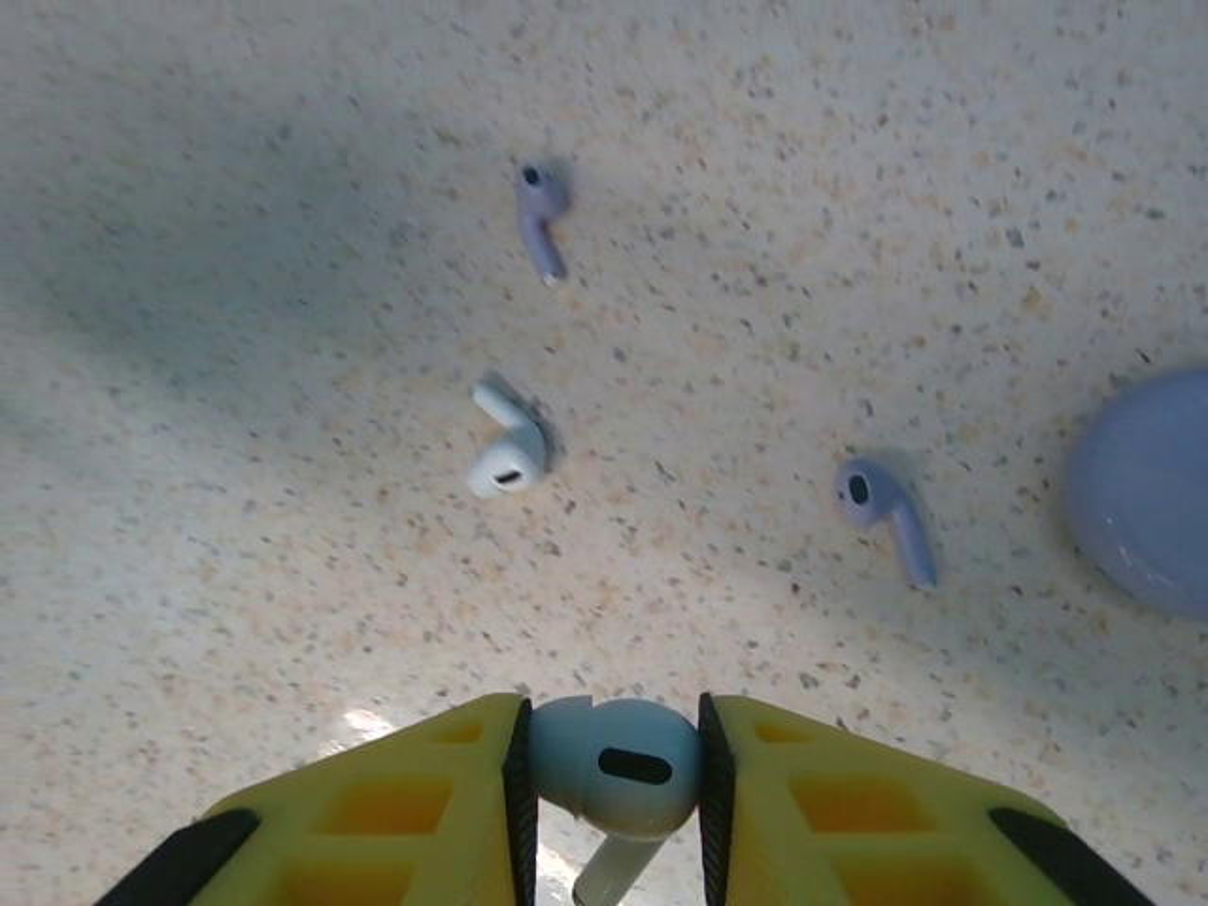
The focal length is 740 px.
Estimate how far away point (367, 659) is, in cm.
20.4
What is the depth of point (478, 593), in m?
0.20
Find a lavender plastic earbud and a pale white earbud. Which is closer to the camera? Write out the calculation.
Lavender plastic earbud: pixel (871, 491), depth ≈ 15.7 cm
Pale white earbud: pixel (510, 467), depth ≈ 18.4 cm
Comparison: 15.7 < 18.4
Closer to the camera: lavender plastic earbud
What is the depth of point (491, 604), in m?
0.20
